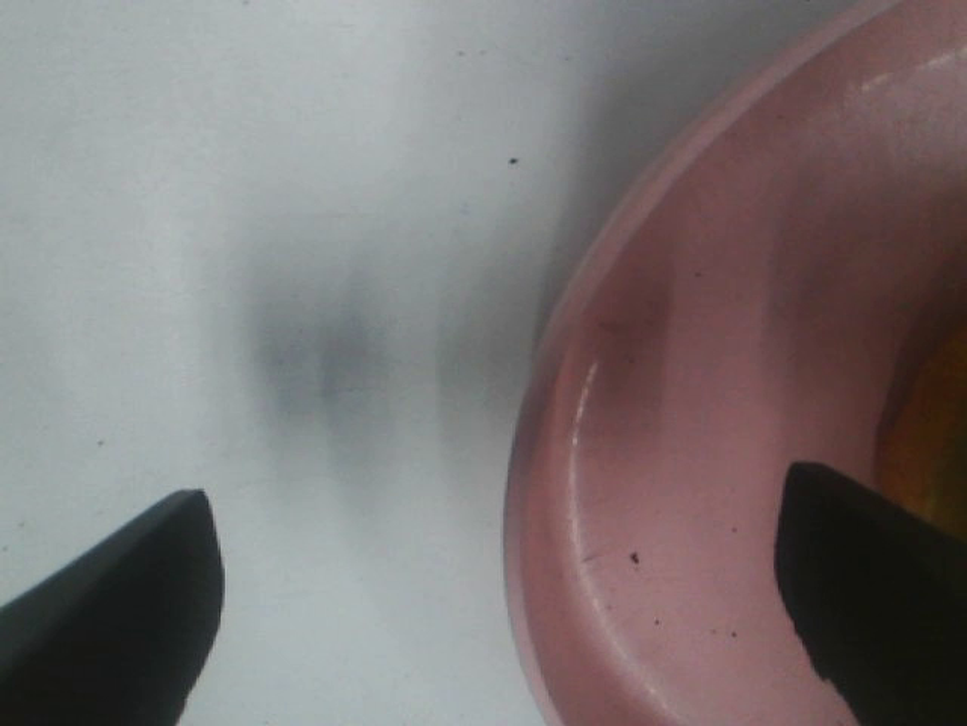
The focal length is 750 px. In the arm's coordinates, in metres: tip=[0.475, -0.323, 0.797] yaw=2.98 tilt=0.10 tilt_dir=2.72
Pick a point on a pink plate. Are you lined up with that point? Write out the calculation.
Pink plate: pixel (680, 456)
Going straight down, the gripper lands at: (463, 420)
Gap right in the picture ≈ 0.046 m
Gap up in the picture ≈ -0.009 m
Picture right, in the arm's axes = (cos(yaw), sin(yaw)) = (cos(2.98), sin(2.98)) = (-0.987, 0.161)
Picture up, in the arm's axes = (-sin(yaw), cos(yaw)) = (-0.161, -0.987)
Move = gap right × picture right + gap up × picture up = 0.046 × (-0.987, 0.161) + (-0.009) × (-0.161, -0.987) = (-0.044, 0.016) m
Goal = tip + move = (0.475, -0.323) + (-0.044, 0.016) = (0.431, -0.307) m
Distance to move = √((-0.044)² + 0.016²) = 0.047 m
Lined up (within 0.02 m)? 0.047 ≥ 0.02, so no
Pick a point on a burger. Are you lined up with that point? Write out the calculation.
Burger: pixel (940, 430)
Going straight down, the gripper lands at: (463, 420)
Gap right in the picture ≈ 0.096 m
Gap up in the picture ≈ -0.001 m
Picture right, in the arm's axes = (cos(yaw), sin(yaw)) = (cos(2.98), sin(2.98)) = (-0.987, 0.161)
Picture up, in the arm's axes = (-sin(yaw), cos(yaw)) = (-0.161, -0.987)
Move = gap right × picture right + gap up × picture up = 0.096 × (-0.987, 0.161) + (-0.001) × (-0.161, -0.987) = (-0.095, 0.016) m
Goal = tip + move = (0.475, -0.323) + (-0.095, 0.016) = (0.380, -0.307) m
Distance to move = √((-0.095)² + 0.016²) = 0.096 m
Lined up (within 0.02 m)? 0.096 ≥ 0.02, so no
